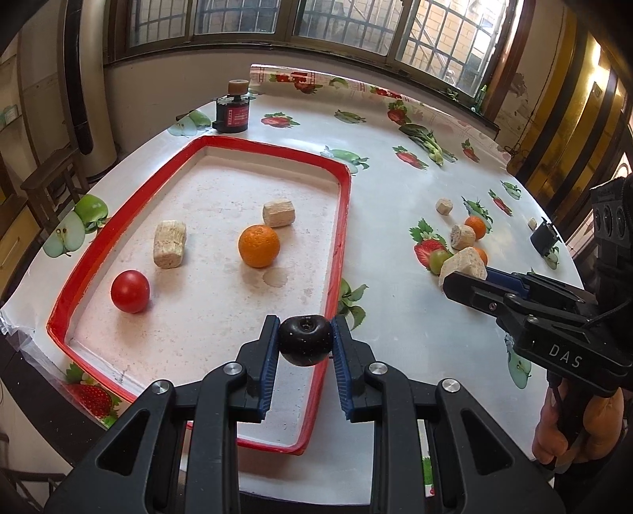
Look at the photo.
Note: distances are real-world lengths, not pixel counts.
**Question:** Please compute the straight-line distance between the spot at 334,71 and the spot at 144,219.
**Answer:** approximately 52.0 inches

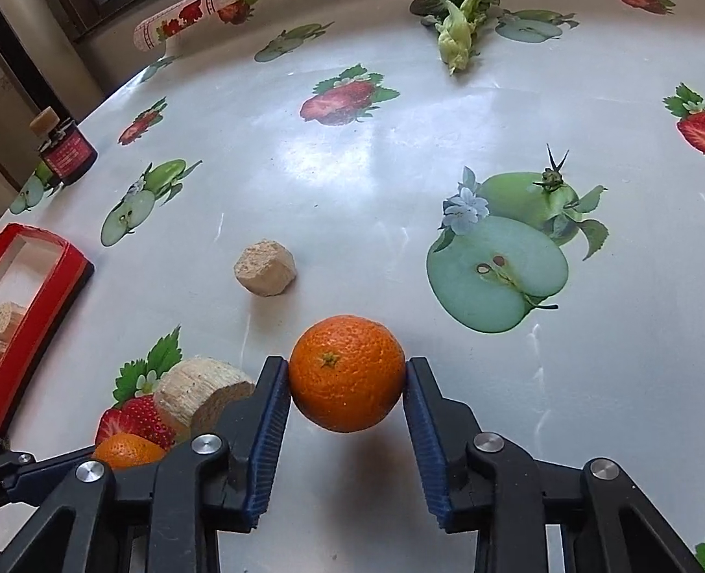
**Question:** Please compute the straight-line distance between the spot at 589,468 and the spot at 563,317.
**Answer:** approximately 3.1 inches

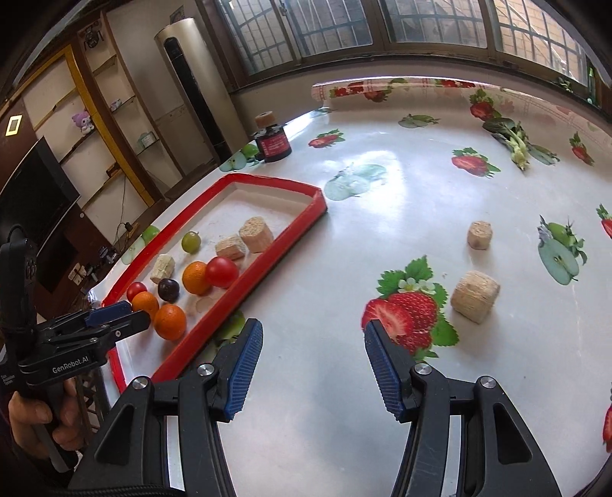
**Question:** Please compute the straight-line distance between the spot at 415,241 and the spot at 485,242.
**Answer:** approximately 2.6 inches

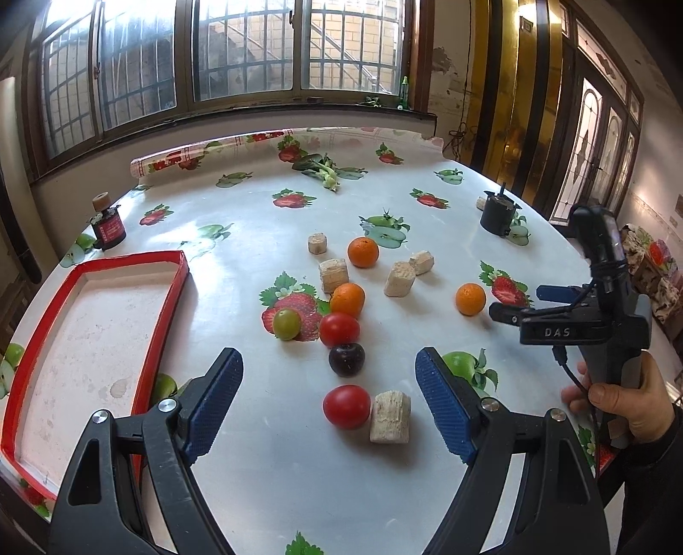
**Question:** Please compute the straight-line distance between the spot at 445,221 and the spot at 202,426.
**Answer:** approximately 17.3 inches

